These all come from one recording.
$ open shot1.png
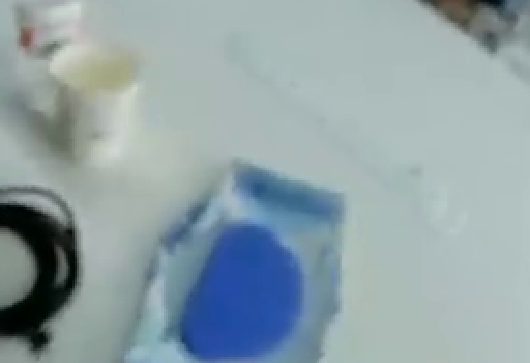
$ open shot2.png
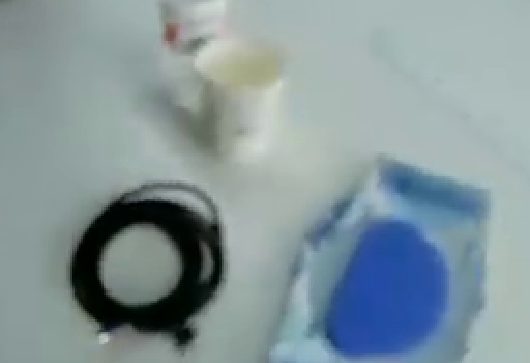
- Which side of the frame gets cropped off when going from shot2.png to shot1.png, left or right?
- Left
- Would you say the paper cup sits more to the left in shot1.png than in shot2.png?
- Yes
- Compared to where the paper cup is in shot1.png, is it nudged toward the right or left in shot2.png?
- Right
